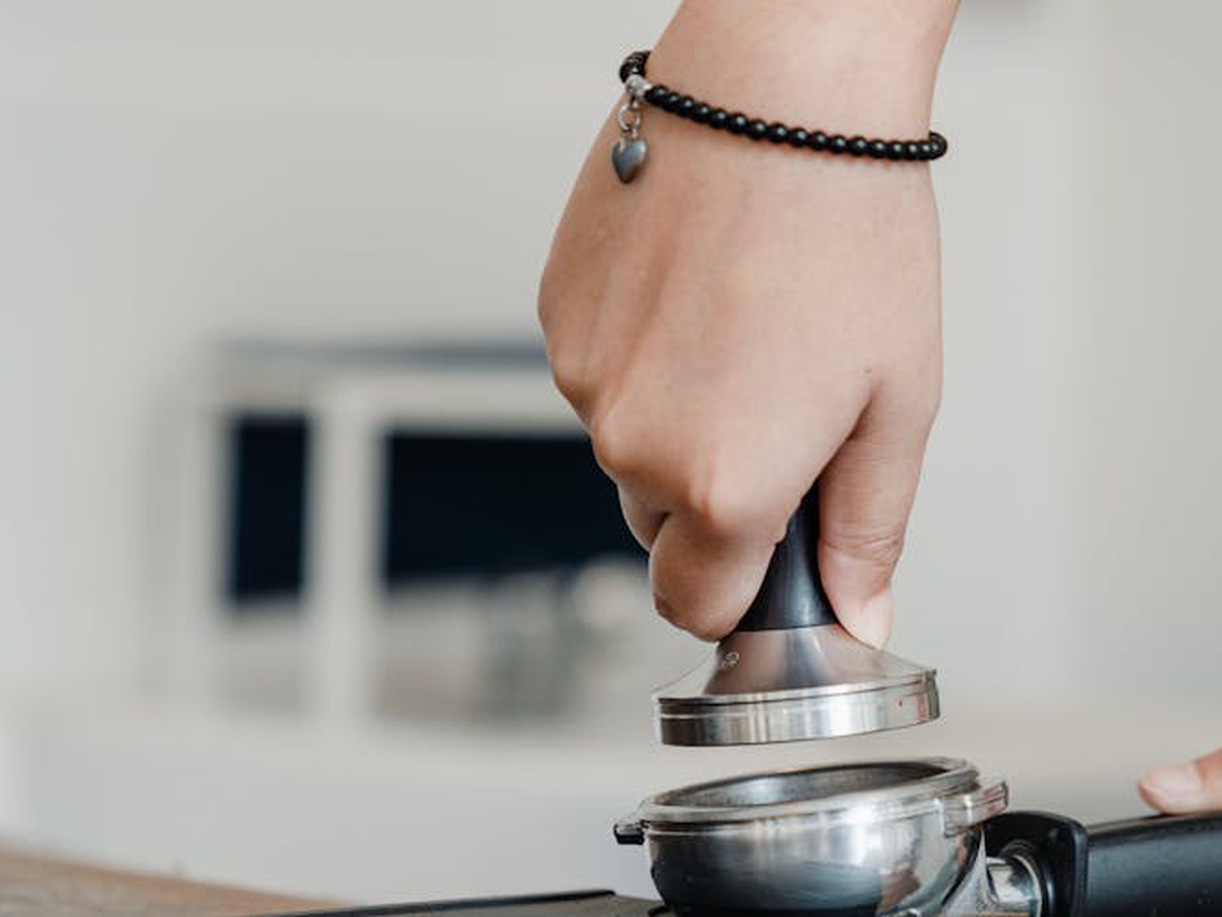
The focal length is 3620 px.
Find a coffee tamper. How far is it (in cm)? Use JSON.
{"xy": [795, 665], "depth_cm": 75.0}
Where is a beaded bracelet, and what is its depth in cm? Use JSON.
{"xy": [743, 125], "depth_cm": 75.4}
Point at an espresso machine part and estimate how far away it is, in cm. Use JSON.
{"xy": [989, 866], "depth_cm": 74.4}
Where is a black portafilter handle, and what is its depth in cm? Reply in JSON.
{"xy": [1180, 877], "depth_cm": 75.9}
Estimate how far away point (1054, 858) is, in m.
0.748
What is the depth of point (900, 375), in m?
0.755
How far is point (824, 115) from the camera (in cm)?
75.7
